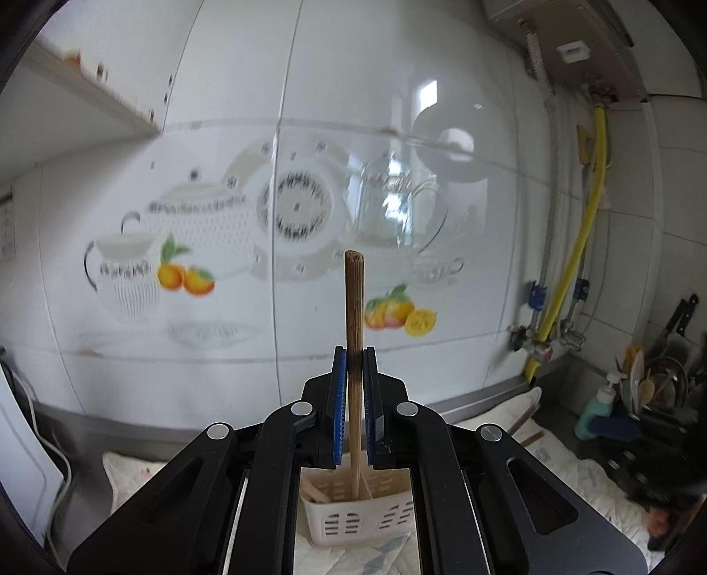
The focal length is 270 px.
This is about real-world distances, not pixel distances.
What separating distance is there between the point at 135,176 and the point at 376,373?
0.937ft

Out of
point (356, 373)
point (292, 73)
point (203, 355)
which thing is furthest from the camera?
point (203, 355)

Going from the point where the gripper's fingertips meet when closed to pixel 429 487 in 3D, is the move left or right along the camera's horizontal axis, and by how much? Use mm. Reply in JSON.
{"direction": "right", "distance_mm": 17}

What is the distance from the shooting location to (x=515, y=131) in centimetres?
30.9

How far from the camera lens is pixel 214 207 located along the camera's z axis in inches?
9.00

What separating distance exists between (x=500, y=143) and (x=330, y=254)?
28.6 cm

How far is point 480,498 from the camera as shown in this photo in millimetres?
50

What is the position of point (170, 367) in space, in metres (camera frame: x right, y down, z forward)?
(-0.214, 0.094, 0.251)

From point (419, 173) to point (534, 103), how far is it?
29.7 centimetres

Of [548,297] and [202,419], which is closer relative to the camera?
[202,419]

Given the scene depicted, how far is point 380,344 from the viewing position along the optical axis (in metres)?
0.33

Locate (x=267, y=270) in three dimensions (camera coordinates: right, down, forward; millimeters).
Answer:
(-88, -16, 261)

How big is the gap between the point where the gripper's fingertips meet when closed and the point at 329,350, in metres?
0.18

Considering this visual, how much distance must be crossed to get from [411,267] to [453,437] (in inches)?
9.91

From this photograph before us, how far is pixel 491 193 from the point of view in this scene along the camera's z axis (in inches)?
12.61

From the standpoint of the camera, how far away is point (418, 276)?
1.037 ft

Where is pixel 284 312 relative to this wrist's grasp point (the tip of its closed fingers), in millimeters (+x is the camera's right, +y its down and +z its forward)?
(-75, -7, 148)

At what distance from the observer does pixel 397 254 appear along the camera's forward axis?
0.30m

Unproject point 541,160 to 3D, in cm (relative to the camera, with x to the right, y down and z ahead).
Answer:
(30.5, -20.7, 33.8)

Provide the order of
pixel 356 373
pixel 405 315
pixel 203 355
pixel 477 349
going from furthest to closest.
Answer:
1. pixel 477 349
2. pixel 405 315
3. pixel 203 355
4. pixel 356 373

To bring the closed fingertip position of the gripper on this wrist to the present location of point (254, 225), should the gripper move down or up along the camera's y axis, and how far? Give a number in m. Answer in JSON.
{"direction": "up", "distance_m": 0.094}

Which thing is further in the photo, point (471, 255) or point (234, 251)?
point (471, 255)

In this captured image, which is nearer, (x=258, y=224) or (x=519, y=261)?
(x=258, y=224)

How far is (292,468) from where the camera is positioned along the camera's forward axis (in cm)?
6.0

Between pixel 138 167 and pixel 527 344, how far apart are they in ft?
1.90

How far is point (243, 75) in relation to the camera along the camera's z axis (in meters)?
0.20

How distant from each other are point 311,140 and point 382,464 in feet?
0.87
